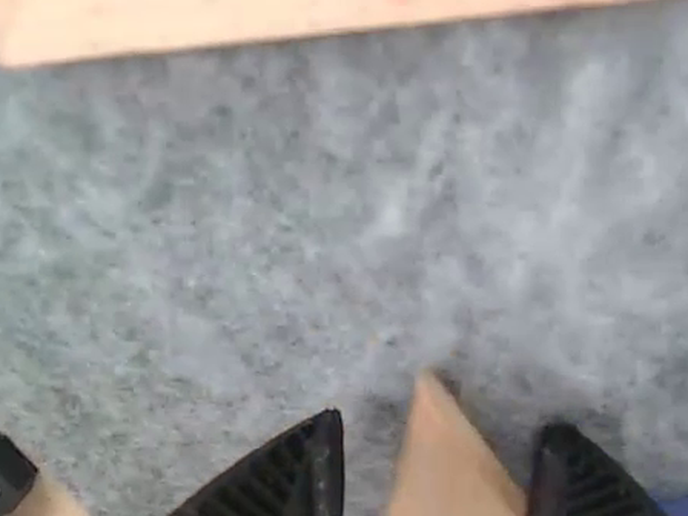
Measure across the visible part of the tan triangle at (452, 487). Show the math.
True size: about 2.3 cm
Endpoints: (396, 473), (524, 506)
Size in the image = sqrt((524 - 396)^2 + (506 - 473)^2) = 132 px
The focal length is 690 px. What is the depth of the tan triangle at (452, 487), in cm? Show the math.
Distance = focal length * true size / size in the image = 690 * 2.3 / 132 = 12.0 cm
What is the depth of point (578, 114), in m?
0.085
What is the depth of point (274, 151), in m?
0.095
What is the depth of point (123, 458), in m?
0.135
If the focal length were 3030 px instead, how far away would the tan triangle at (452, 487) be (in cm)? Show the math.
Distance = focal length * true size / size in the image = 3030 * 2.3 / 132 = 52.8 cm
